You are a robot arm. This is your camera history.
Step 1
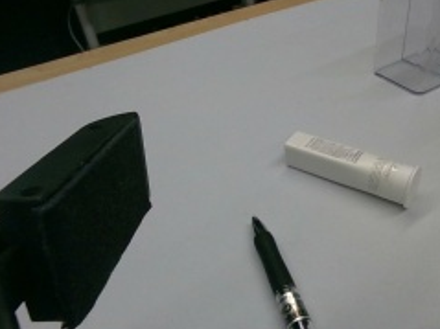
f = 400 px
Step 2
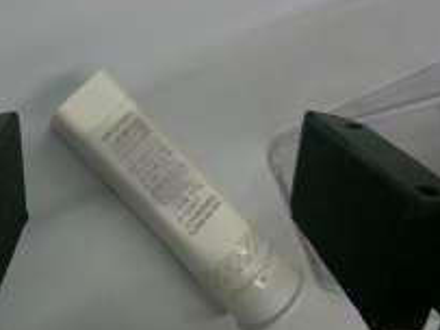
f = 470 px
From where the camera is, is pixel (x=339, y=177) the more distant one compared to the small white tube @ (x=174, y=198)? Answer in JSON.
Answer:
{"answer": false}
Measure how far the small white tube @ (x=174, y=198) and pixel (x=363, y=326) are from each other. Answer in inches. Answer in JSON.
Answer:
{"answer_in": 3.8}
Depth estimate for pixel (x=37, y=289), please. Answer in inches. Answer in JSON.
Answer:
{"answer_in": 5.2}
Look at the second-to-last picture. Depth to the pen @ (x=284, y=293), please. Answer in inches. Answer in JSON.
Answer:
{"answer_in": 7.6}
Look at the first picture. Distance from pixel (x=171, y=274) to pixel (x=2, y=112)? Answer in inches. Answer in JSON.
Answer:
{"answer_in": 10.7}
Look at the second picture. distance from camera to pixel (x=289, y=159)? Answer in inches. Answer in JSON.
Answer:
{"answer_in": 6.9}
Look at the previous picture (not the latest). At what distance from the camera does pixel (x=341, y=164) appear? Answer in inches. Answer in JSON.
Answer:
{"answer_in": 9.6}
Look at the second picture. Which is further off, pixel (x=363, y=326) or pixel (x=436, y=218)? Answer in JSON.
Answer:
{"answer": "pixel (x=363, y=326)"}
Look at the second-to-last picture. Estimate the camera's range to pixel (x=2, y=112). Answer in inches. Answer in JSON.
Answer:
{"answer_in": 15.8}
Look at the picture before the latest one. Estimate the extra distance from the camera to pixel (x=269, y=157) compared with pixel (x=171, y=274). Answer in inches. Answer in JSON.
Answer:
{"answer_in": 2.6}
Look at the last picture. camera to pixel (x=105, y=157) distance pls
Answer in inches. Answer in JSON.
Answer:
{"answer_in": 5.0}
